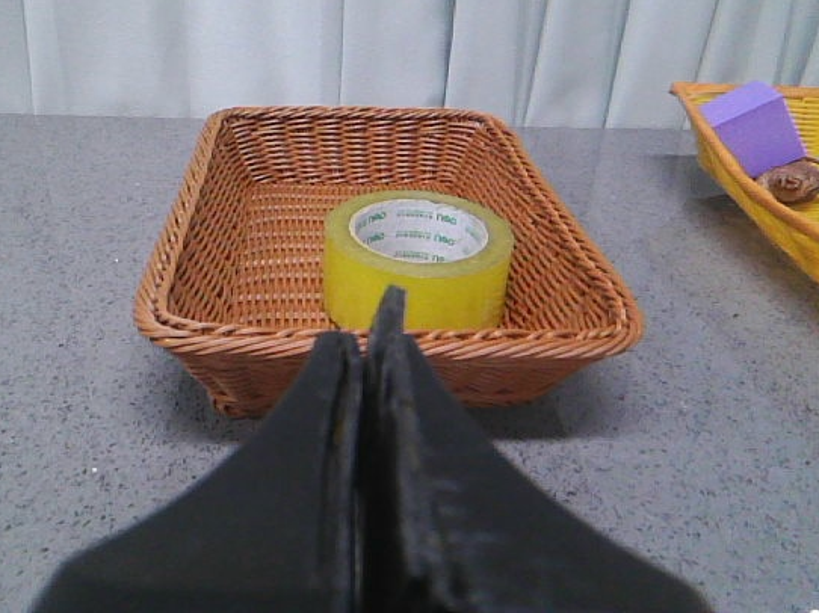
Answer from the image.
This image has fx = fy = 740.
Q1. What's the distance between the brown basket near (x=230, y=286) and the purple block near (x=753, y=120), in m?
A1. About 0.45 meters.

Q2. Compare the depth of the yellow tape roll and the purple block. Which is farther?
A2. The purple block.

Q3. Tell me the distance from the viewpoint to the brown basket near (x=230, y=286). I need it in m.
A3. About 0.46 meters.

